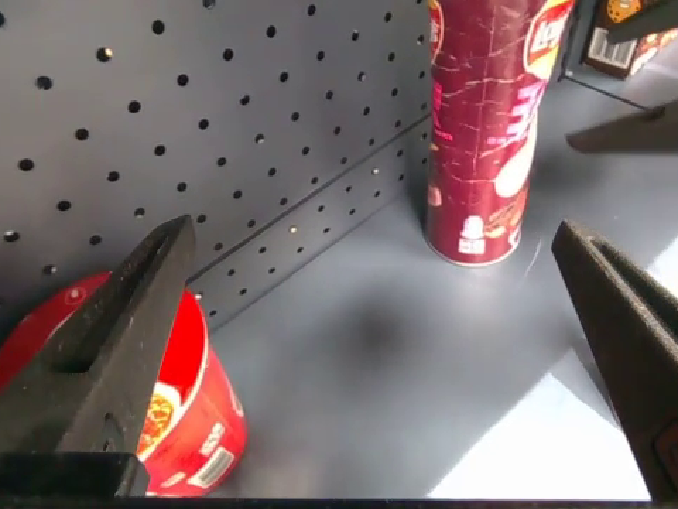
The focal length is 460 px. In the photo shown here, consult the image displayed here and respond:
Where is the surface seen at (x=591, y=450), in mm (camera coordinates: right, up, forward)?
(126, -98, 231)

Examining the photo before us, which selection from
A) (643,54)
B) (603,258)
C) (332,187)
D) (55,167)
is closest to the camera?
(603,258)

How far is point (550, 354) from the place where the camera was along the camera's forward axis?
0.868 ft

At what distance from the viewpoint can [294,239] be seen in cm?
29.4

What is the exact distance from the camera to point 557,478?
0.735 feet

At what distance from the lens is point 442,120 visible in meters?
0.230

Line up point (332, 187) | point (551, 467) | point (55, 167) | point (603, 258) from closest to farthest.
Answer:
point (603, 258) → point (55, 167) → point (551, 467) → point (332, 187)

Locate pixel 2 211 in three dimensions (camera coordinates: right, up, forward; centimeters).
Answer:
(-12.9, 1.6, 17.5)

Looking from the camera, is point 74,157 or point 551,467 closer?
point 74,157

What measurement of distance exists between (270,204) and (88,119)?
107 millimetres

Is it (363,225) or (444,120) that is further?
(363,225)

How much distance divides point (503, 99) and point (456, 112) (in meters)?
0.021

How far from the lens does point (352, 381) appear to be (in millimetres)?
262

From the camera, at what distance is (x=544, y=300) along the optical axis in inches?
11.28

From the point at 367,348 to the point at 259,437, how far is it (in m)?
0.078

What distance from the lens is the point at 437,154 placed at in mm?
251

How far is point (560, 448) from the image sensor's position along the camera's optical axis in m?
0.232

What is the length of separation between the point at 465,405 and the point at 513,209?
0.376 feet

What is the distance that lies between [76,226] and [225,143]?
3.02 inches

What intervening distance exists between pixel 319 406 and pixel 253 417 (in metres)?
0.037

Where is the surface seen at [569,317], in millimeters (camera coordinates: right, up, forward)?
(138, -38, 278)

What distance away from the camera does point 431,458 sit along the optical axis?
0.768 feet

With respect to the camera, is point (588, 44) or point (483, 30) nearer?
point (483, 30)
